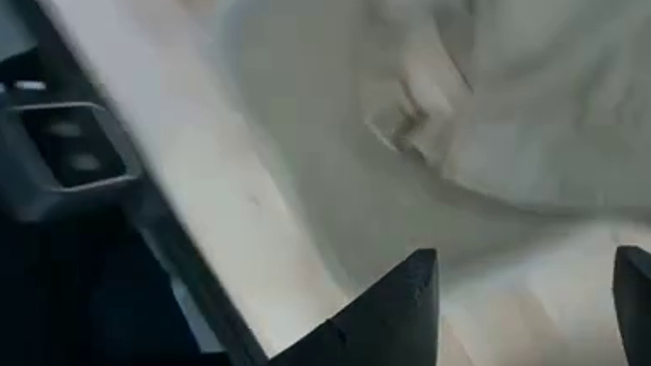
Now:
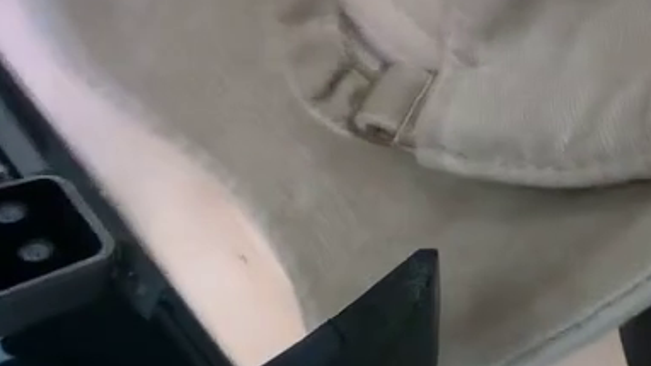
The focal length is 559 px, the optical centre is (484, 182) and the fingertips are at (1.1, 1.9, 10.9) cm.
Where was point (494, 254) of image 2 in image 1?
[470, 230]
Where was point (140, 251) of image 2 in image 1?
[150, 183]
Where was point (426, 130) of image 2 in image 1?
[449, 162]
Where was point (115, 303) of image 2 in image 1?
[115, 214]
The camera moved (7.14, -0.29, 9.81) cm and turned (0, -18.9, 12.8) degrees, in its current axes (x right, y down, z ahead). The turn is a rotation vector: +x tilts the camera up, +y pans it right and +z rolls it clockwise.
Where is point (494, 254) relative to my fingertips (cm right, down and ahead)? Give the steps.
Same point in image 1: (470, 230)
Lens distortion: small
Without the rotation = (470, 230) rotated by (0, 18.9, -12.8) degrees = (670, 213)
Disparity in x = 670 - 494 = 176 px
Pixels from centre = 670 - 484 = 186 px
Depth = (focal length × move right - pixels from centre × move ahead) / disparity = (559 × 7.14 - 186 × 9.81) / 176 = (3991.26 - 1824.66) / 176 = 2166.6 / 176 = 12.3 cm
Right of the camera = (x - centre x) × depth / focal length = (494 - 484) × 12.3 / 559 = 0.2 cm
Down from the camera = (y - centre y) × depth / focal length = (254 - 182) × 12.3 / 559 = 1.6 cm
From the fingertips = (right, down, depth) - fingertips = (0.2, 1.6, 12.3) - (1.1, 1.9, 10.9) = (-0.9, -0.3, 1.4) cm
If I closed now, would that point be between the fingertips? maybe
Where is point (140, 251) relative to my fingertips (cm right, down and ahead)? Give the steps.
Same point in image 1: (150, 183)
Lens distortion: small
Without the rotation = (150, 183) rotated by (0, 18.9, -12.8) degrees = (371, 229)
Disparity in x = 371 - 140 = 231 px
Pixels from centre = 371 - 484 = -113 px
Depth = (focal length × move right - pixels from centre × move ahead) / disparity = (559 × 7.14 - (-113) × 9.81) / 231 = (3991.26 - (-1108.53)) / 231 = 5099.79 / 231 = 22.1 cm
Right of the camera ≈ -13.8 cm
Down from the camera ≈ 2.7 cm
From the fingertips = (right, down, depth) - fingertips = (-13.8, 2.7, 22.1) - (1.1, 1.9, 10.9) = (-14.9, 0.8, 11.2) cm
If I closed now, would that point be between the fingertips? no
